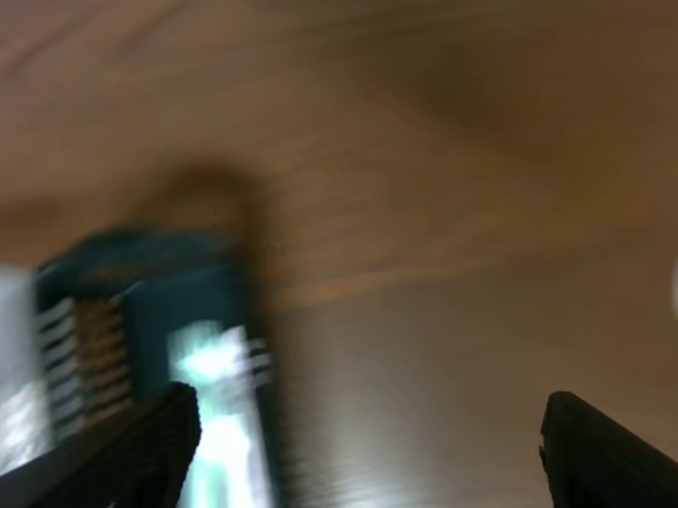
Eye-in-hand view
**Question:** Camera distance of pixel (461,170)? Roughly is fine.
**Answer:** approx. 14 in

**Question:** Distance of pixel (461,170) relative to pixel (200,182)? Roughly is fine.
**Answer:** approx. 8 in

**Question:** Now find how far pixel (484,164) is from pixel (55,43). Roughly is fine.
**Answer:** approx. 15 in

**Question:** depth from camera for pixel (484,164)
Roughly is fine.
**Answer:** approx. 14 in

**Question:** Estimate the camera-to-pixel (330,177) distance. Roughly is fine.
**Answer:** approx. 14 in

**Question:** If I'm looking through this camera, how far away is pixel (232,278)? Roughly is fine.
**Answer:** approx. 15 in

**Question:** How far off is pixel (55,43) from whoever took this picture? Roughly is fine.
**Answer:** approx. 16 in

